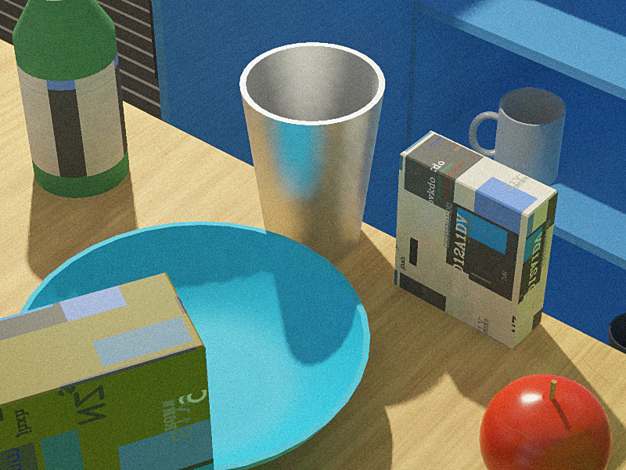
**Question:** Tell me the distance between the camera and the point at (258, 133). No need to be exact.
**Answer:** 29 inches

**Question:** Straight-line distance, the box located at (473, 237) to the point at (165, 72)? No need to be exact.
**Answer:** 34 inches

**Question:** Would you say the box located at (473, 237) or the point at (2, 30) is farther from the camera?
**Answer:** The point at (2, 30)

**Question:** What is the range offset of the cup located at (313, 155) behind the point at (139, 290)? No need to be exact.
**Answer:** 9 inches

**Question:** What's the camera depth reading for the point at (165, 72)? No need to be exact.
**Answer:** 61 inches

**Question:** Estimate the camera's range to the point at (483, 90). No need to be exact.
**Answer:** 83 inches

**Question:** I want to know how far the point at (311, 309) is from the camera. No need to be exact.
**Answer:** 29 inches

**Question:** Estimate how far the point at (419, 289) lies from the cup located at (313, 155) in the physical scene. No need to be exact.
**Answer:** 4 inches

